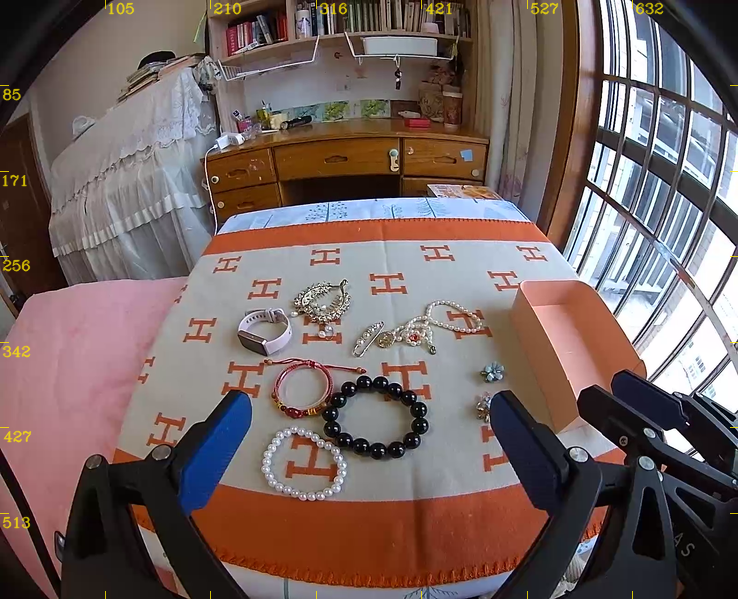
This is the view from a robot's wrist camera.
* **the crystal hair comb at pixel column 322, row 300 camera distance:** 36.5cm
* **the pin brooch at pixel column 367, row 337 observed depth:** 31.7cm
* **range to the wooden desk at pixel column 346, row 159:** 97.1cm
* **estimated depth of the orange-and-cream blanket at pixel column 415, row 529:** 17.5cm
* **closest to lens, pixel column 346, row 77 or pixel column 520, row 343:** pixel column 520, row 343
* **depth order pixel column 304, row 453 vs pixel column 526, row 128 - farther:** pixel column 526, row 128
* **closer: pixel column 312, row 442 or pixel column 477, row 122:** pixel column 312, row 442
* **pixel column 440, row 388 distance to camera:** 26.8cm
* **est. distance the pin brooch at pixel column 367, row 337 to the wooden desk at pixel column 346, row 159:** 90.1cm
